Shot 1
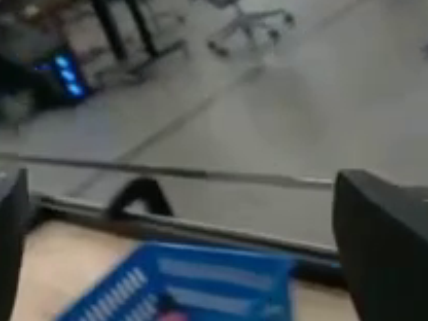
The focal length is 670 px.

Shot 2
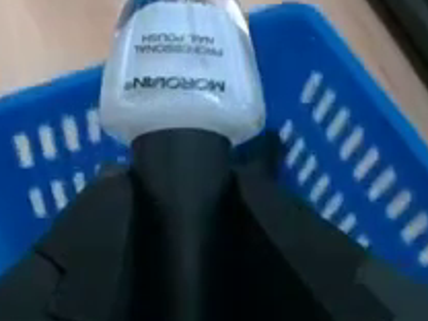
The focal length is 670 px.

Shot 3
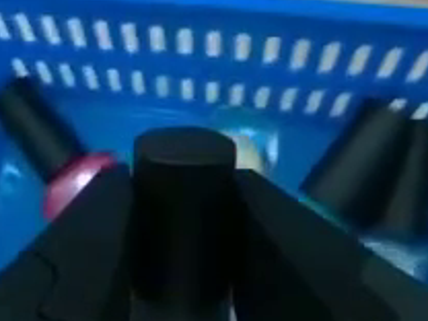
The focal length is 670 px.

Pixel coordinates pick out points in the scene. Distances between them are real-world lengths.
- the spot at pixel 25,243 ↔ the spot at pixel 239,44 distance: 8 centimetres
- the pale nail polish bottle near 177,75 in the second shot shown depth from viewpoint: 10 centimetres
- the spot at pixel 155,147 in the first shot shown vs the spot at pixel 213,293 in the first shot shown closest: the spot at pixel 213,293 in the first shot shown
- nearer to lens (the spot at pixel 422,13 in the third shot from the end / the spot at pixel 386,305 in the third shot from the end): the spot at pixel 386,305 in the third shot from the end
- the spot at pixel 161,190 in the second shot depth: 10 centimetres
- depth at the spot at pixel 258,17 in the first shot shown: 462 centimetres
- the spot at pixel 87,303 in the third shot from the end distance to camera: 51 centimetres
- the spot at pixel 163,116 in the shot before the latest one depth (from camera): 10 centimetres
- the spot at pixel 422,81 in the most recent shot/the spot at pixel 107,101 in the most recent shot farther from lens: the spot at pixel 107,101 in the most recent shot
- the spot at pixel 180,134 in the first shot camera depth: 342 centimetres
